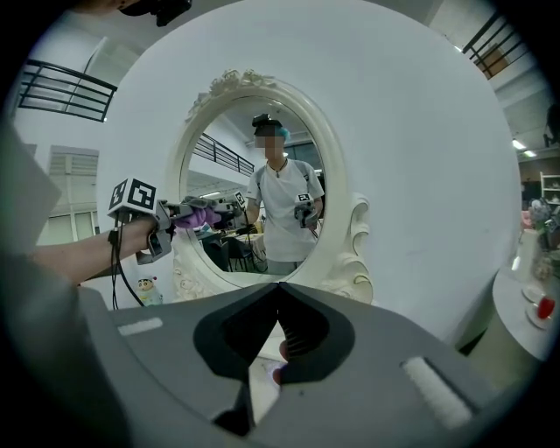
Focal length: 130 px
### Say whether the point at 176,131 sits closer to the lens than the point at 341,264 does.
no

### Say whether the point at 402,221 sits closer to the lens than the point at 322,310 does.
no

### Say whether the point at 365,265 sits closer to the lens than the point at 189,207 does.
yes

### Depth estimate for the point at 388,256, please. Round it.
0.27 m from the camera.

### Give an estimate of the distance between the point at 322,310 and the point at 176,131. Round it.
Close to 0.57 m.

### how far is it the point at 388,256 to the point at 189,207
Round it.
That's roughly 0.52 m.

